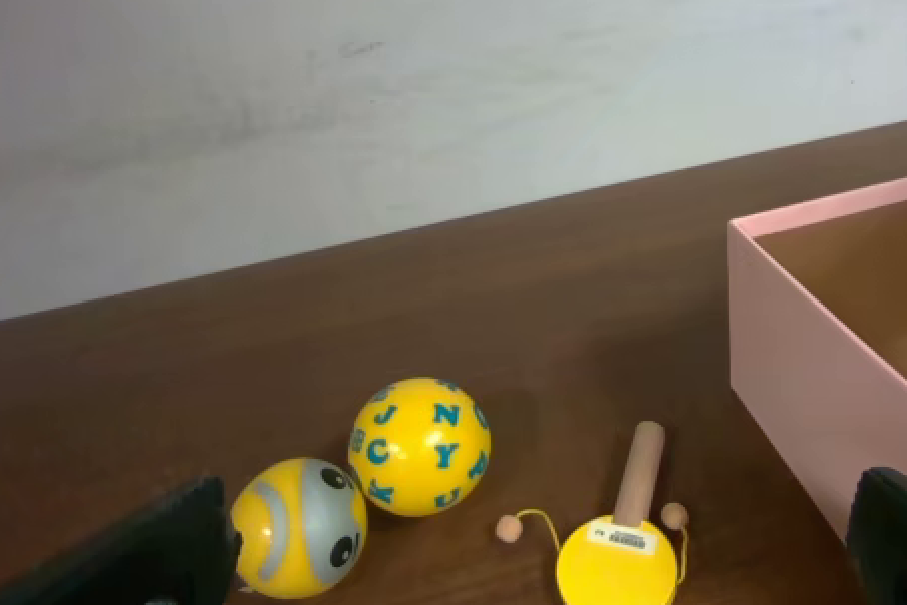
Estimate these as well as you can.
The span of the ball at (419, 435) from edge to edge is 2.4 in.
